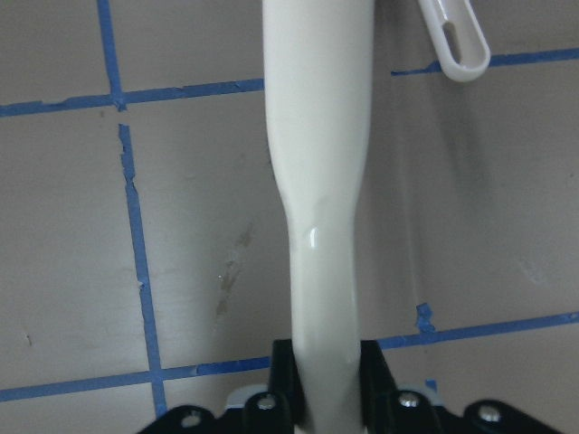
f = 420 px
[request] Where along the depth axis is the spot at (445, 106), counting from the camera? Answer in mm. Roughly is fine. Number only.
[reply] 375
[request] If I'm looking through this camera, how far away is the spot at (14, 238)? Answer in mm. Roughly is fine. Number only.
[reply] 356
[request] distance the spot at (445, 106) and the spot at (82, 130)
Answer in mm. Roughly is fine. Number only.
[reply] 317
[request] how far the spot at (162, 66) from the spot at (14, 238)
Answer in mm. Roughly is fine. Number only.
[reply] 194
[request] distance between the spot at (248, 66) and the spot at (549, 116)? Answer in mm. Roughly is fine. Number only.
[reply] 275
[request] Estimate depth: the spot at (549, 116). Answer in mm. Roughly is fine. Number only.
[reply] 380
